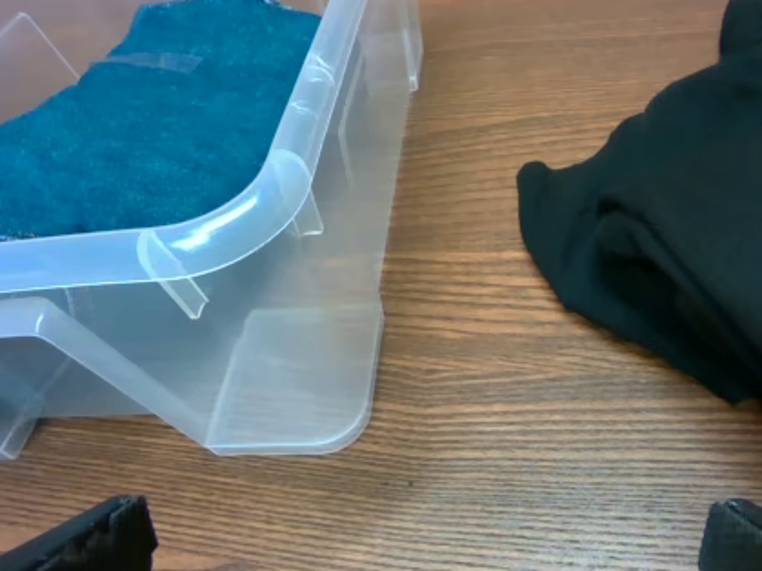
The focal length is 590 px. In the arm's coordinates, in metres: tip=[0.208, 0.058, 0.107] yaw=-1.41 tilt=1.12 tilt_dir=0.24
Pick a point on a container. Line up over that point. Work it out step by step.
Container: at (13, 304)
Spot straight below the gripper: below the image
Gap right in the image ≈ -0.114 m
Gap up in the image ≈ 0.068 m
Image right, in the arm's axes = (cos(yaw), sin(yaw)) = (cos(-1.41), sin(-1.41)) = (0.160, -0.987)
Image up, in the arm's axes = (-sin(yaw), cos(yaw)) = (0.987, 0.160)
Move = gap right * image right + gap up * image up = -0.114 * (0.160, -0.987) + 0.068 * (0.987, 0.160) = (0.049, 0.123) m
Target = tip + move = (0.208, 0.058) + (0.049, 0.123) = (0.257, 0.181) m
Distance to move = sqrt(0.049^2 + 0.123^2) = 0.132 m
Lined up before the move (within 0.02 m)? 0.132 >= 0.02, so no
